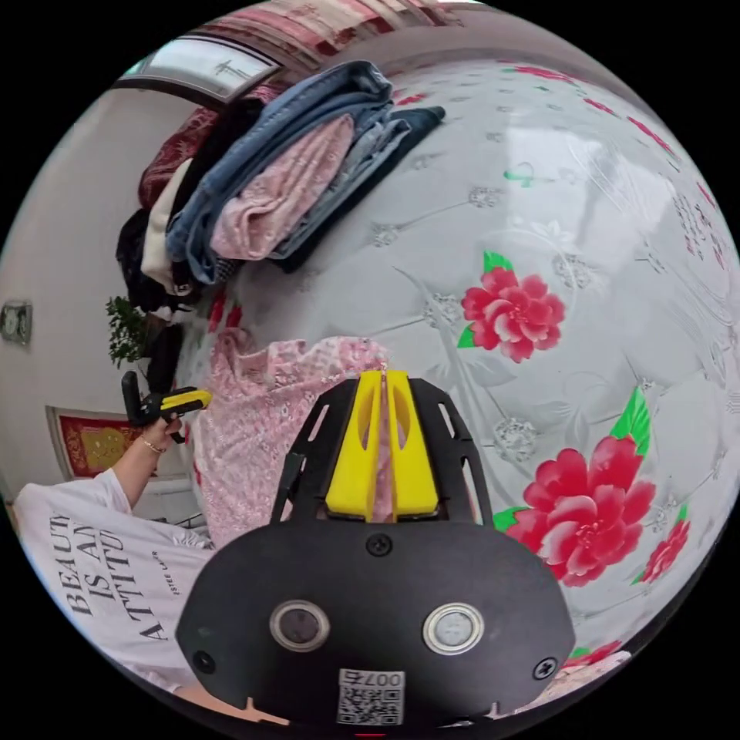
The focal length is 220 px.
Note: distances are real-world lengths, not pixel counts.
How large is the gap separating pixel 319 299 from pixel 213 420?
0.313m

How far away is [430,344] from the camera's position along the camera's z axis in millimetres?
176

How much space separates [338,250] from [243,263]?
1.056 feet

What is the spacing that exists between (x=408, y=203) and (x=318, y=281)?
0.148 meters

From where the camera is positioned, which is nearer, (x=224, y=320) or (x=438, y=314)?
(x=438, y=314)

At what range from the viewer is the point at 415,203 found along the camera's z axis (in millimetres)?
197

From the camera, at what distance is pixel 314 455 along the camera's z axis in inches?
2.93

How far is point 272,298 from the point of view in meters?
0.315

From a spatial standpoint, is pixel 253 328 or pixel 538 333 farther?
pixel 253 328

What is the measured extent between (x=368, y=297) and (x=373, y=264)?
0.041m

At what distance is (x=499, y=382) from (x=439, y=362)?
0.050 m

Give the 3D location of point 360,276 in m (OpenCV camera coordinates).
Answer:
(-0.008, -0.111, 0.224)

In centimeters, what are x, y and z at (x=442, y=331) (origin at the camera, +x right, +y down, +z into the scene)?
(6.2, -3.8, 17.2)

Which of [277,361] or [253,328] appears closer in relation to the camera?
[277,361]

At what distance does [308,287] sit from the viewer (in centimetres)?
26.9

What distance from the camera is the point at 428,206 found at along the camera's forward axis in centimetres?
18.8

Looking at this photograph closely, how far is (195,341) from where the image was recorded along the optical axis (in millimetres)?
548

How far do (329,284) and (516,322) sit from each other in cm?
20.6

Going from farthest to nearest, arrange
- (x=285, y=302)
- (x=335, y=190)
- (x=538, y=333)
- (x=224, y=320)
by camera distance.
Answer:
(x=224, y=320) → (x=285, y=302) → (x=335, y=190) → (x=538, y=333)

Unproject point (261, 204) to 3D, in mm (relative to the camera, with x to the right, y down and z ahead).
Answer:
(-104, -170, 159)

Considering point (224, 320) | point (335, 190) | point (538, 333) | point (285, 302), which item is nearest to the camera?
point (538, 333)

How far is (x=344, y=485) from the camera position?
0.213 ft

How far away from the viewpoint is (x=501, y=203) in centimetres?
14.7
